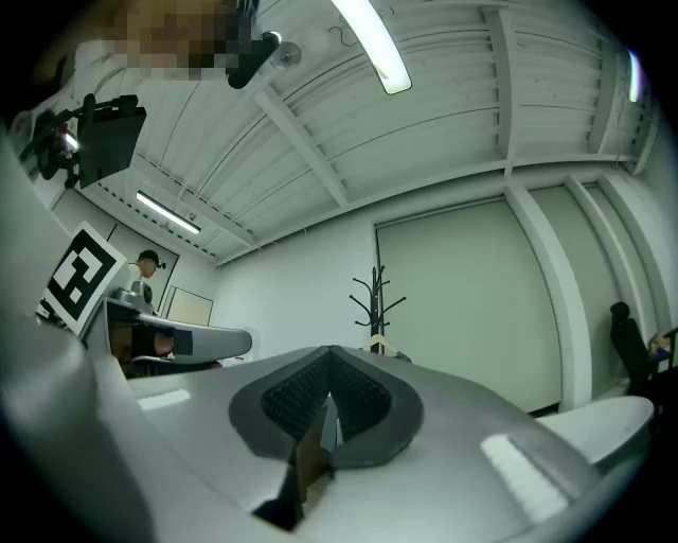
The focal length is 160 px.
Give the depth of the point at (x=311, y=327) relative to the camera. In m, please. Leave out the unit. -> 1.70
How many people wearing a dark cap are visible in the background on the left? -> One.
Checking: how far is the coat rack located at (x=376, y=302) from my camera right now? In m, please. Leave out the unit. -> 1.07
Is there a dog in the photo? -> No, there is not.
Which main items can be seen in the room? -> A coat stand, ceiling lights, a black-and-white marker, a dark chair and a gripper.
depth from camera for the point at (x=264, y=261)
In m, please. Leave out the unit. -> 2.80
